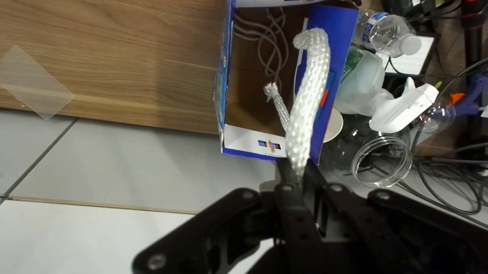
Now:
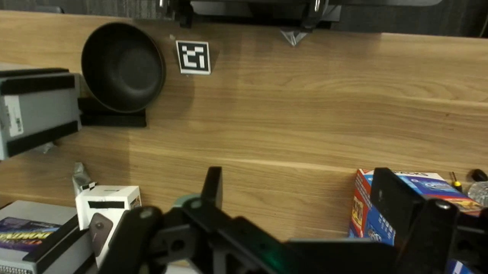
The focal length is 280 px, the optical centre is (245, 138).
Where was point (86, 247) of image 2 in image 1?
out of view
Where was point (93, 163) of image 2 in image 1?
out of view
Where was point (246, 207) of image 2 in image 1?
[91, 27]
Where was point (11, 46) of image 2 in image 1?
out of view
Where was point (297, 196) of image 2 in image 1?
[155, 15]
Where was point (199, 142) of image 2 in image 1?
out of view
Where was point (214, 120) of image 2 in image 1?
out of view
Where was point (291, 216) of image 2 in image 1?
[151, 43]
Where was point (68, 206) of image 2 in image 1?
out of view
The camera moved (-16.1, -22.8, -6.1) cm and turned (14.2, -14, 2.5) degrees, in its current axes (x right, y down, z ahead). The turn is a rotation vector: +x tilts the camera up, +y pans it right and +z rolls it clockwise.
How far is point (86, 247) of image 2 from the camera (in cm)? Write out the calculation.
Same point in image 1: out of view, so can't triangulate
Depth ≈ 70.3 cm
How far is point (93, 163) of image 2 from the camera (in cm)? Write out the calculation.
Same point in image 1: out of view, so can't triangulate
Depth ≈ 70.2 cm
